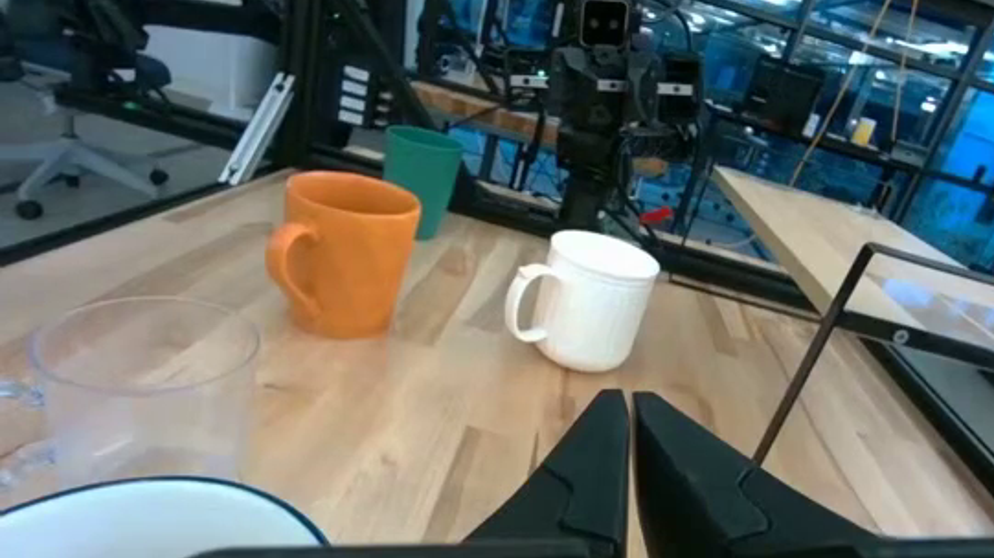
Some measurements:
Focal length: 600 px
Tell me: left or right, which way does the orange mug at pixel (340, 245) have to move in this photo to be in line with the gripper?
Right.

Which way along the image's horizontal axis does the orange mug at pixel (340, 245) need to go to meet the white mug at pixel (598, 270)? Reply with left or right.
Right.

